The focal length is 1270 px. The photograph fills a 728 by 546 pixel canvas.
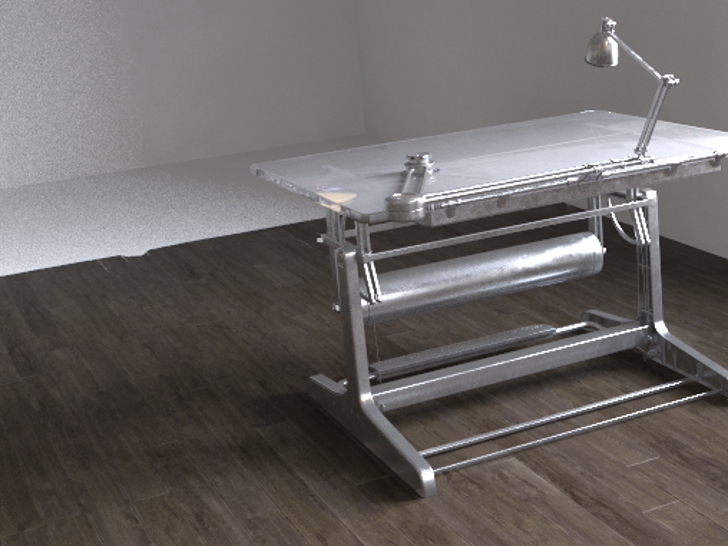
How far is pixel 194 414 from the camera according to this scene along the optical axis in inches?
160

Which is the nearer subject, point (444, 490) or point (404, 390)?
point (444, 490)

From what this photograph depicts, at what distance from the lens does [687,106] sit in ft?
17.0

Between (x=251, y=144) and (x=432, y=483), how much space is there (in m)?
5.21

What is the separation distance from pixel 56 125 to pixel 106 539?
490 centimetres

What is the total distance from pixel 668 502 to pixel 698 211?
2312 mm

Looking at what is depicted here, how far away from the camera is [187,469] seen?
368 centimetres

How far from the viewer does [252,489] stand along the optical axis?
3.51 m

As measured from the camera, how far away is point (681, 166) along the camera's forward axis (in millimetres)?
3431

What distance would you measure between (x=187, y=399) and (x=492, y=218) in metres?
2.34

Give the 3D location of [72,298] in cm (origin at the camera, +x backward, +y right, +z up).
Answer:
(-542, -121, -10)

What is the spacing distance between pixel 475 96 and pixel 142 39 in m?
2.21

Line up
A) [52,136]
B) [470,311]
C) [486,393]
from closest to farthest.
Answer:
1. [486,393]
2. [470,311]
3. [52,136]

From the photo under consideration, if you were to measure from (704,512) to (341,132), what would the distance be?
18.7 ft

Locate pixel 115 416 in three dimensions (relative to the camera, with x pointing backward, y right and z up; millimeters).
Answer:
(-4114, -779, -451)

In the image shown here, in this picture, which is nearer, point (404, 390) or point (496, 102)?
point (404, 390)

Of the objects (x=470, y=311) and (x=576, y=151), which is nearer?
(x=576, y=151)

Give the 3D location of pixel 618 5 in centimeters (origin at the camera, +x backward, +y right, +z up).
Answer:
(-550, 112, 118)

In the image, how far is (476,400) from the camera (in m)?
3.95

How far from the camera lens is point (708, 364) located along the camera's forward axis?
381cm

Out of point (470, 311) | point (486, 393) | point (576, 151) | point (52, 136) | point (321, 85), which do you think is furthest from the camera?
point (321, 85)

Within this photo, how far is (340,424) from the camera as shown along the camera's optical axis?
3872 mm

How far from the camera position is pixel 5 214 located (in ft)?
23.3
